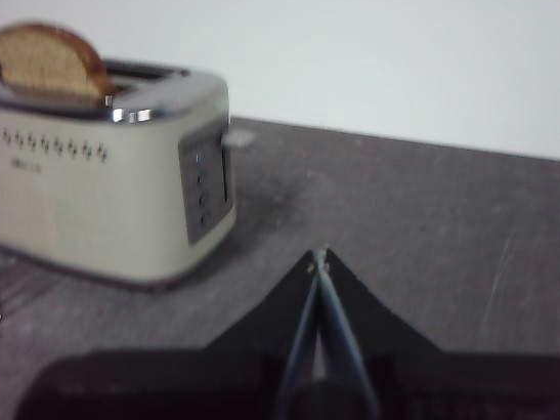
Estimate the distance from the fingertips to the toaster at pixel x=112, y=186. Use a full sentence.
From the end effector fingertips to the toaster at pixel x=112, y=186 it is 29.9 cm.
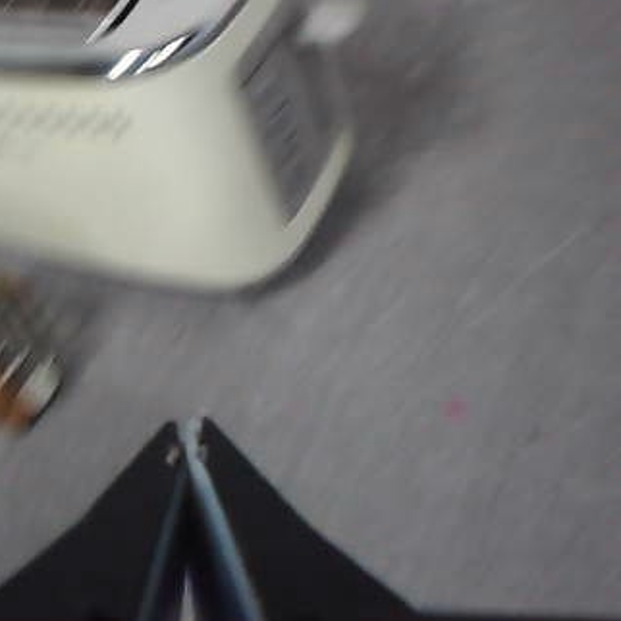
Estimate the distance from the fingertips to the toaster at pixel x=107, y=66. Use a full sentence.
From the end effector fingertips to the toaster at pixel x=107, y=66 it is 28.4 cm.
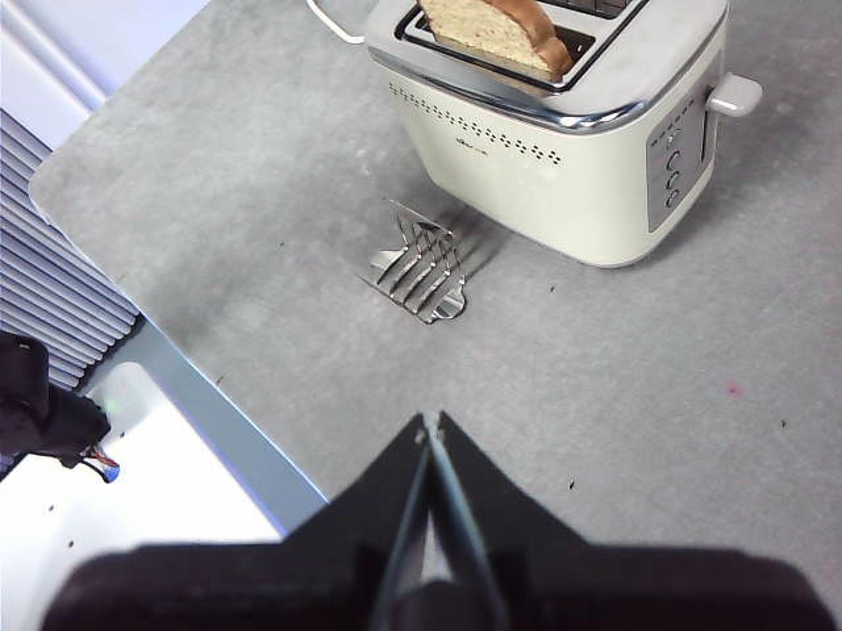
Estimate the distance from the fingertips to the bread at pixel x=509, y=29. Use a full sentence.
From the end effector fingertips to the bread at pixel x=509, y=29 it is 31.1 cm.
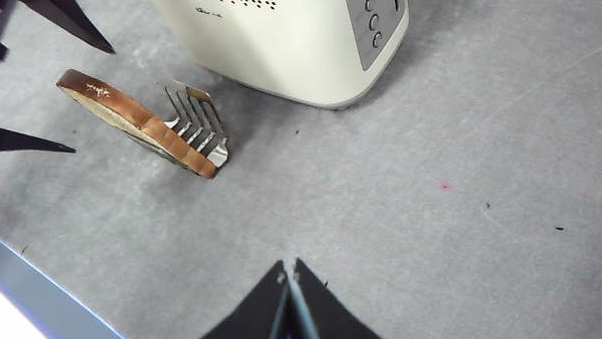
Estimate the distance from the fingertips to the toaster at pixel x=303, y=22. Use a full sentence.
From the end effector fingertips to the toaster at pixel x=303, y=22 it is 28.0 cm.
